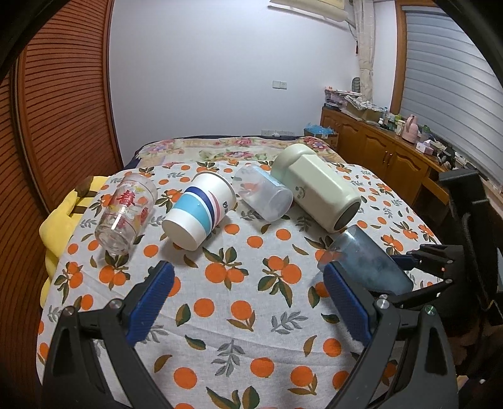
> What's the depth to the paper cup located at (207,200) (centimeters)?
Roughly 21.8 cm.
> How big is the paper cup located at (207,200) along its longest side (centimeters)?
About 10.0 cm.
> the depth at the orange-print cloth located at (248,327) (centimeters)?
The orange-print cloth located at (248,327) sits about 15.8 cm away.
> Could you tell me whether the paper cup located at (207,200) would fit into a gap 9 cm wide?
yes
